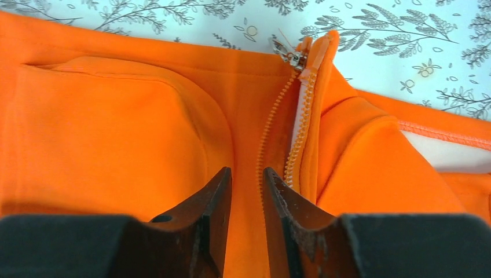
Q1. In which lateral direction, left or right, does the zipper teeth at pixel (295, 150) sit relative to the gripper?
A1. right

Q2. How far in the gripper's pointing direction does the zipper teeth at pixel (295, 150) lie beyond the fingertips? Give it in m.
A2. 0.006

